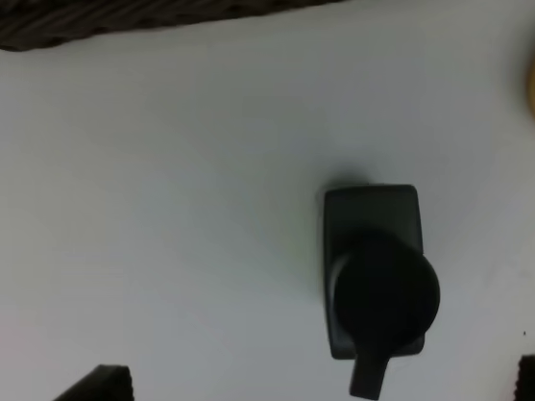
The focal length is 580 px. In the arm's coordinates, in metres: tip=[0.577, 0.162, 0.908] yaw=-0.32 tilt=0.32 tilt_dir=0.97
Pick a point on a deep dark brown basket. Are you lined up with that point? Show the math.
Deep dark brown basket: at (33, 24)
Where the gripper would land: (287, 260)
Gap right in the image ≈ -0.109 m
Gap up in the image ≈ 0.108 m
Image right, in the arm's axes = (cos(yaw), sin(yaw)) = (cos(-0.32), sin(-0.32)) = (0.949, -0.315)
Image up, in the arm's axes = (-sin(yaw), cos(yaw)) = (0.315, 0.949)
Move = gap right × image right + gap up × image up = -0.109 × (0.949, -0.315) + 0.108 × (0.315, 0.949) = (-0.069, 0.137) m
Target = tip + move = (0.577, 0.162) + (-0.069, 0.137) = (0.508, 0.299) m
Length of the move = √((-0.069)² + 0.137²) = 0.153 m
Lined up (within 0.02 m)? 0.153 ≥ 0.02, so no
